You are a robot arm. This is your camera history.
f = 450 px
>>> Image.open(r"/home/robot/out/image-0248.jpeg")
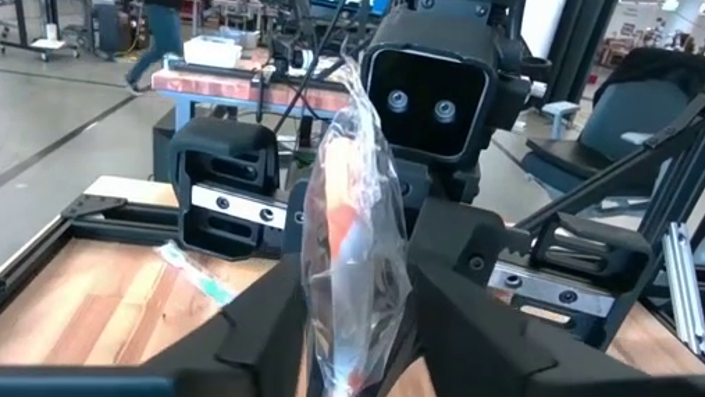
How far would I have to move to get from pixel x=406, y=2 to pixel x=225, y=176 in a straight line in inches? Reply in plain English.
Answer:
Pixel x=406, y=2 and pixel x=225, y=176 sit about 4.6 inches from each other.
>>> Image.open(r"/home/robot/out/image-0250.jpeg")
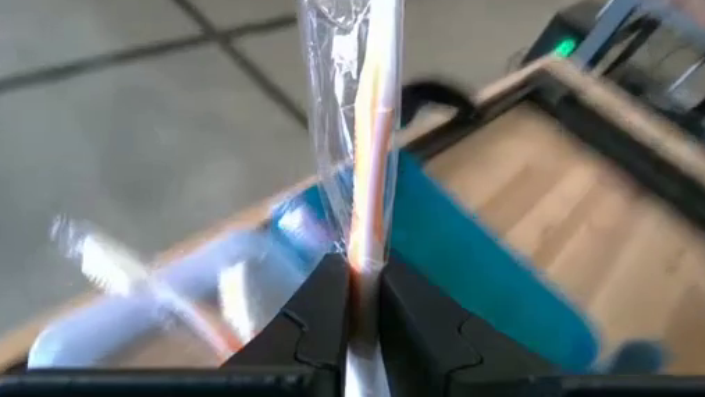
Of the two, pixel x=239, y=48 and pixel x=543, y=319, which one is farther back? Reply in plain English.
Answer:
Of the two, pixel x=239, y=48 and pixel x=543, y=319, the farther is pixel x=239, y=48.
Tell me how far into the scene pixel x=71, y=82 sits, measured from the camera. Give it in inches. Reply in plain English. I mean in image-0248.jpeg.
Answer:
The distance from the camera to pixel x=71, y=82 comes out to 170.9 inches.
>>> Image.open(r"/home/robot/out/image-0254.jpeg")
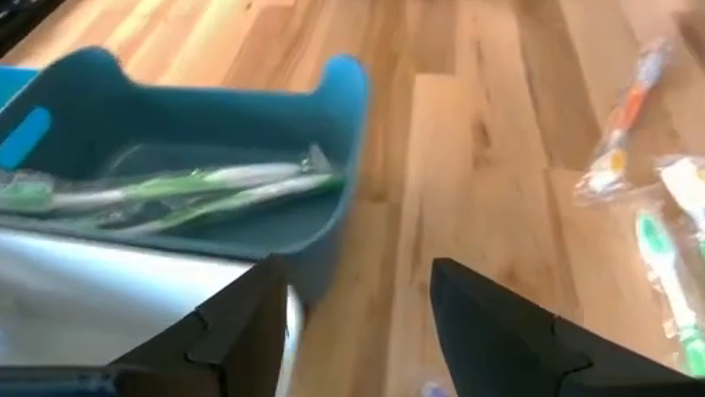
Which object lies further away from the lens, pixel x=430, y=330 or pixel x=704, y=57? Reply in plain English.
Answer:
Of pixel x=430, y=330 and pixel x=704, y=57, the one sitting further away is pixel x=704, y=57.
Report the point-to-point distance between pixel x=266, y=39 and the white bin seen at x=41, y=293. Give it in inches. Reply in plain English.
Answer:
The actual distance between pixel x=266, y=39 and the white bin seen at x=41, y=293 is close to 12.2 inches.
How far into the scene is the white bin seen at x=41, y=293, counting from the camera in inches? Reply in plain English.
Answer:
The distance between the lens and the white bin seen at x=41, y=293 is 8.0 inches.
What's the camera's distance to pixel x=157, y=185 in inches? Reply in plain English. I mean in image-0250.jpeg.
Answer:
The estimated depth of pixel x=157, y=185 from the camera is 56.5 inches.
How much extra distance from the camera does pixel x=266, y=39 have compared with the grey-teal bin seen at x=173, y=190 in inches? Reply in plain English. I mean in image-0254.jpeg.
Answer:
Measured from the camera, pixel x=266, y=39 sits behind the grey-teal bin seen at x=173, y=190 by 6.5 inches.
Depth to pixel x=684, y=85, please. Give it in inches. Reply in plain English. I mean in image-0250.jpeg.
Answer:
From the lens, pixel x=684, y=85 is about 92.0 inches away.
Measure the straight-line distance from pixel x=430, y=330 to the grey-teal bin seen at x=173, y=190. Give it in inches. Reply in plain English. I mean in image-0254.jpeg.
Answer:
Straight-line distance, pixel x=430, y=330 to the grey-teal bin seen at x=173, y=190: 6.6 inches.
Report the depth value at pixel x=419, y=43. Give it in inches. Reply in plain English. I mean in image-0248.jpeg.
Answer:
The estimated depth of pixel x=419, y=43 from the camera is 6.5 inches.
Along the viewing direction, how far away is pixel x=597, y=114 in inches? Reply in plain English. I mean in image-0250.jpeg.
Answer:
The camera depth at pixel x=597, y=114 is 22.9 inches.
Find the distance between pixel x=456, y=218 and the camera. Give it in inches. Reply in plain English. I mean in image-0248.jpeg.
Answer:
The distance from the camera to pixel x=456, y=218 is 6.5 inches.
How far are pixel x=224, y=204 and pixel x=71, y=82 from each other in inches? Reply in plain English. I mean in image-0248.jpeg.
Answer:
The vector from pixel x=224, y=204 to pixel x=71, y=82 has a length of 201.9 inches.
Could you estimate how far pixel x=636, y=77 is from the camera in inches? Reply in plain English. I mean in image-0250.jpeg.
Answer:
The camera sees pixel x=636, y=77 at a depth of 94.1 inches.
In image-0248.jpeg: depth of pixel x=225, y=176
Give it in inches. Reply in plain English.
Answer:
The range from the camera to pixel x=225, y=176 is 7.4 inches.
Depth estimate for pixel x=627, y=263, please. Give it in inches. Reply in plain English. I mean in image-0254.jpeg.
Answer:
The depth of pixel x=627, y=263 is 10.2 inches.
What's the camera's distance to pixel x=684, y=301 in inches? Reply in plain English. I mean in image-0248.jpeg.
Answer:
The z-distance from the camera to pixel x=684, y=301 is 22.2 inches.
